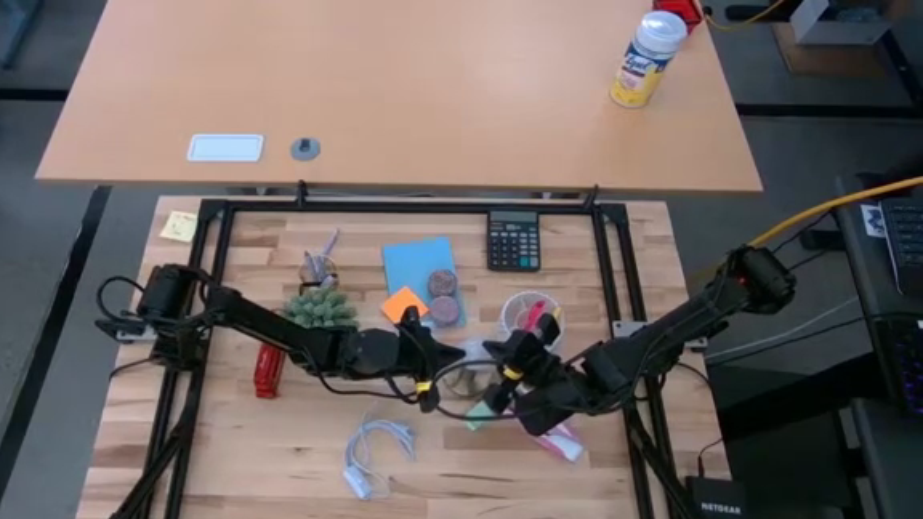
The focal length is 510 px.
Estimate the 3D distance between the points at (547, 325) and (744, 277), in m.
0.281
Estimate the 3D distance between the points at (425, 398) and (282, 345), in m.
0.238
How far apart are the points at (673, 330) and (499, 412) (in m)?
0.283
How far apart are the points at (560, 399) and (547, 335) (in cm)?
16.3
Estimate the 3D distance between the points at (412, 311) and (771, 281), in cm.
52.6
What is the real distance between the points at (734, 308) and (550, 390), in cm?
25.8
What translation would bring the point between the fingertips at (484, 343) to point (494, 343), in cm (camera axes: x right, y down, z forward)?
1.3, -0.2, -2.1
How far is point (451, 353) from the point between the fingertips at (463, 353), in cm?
2.5
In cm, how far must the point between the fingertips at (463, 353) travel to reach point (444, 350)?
4.2
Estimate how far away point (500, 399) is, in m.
0.796
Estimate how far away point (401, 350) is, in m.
0.831
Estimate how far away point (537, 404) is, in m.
0.699
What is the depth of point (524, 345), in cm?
76.4
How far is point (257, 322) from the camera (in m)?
0.730
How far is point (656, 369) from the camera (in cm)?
90.4
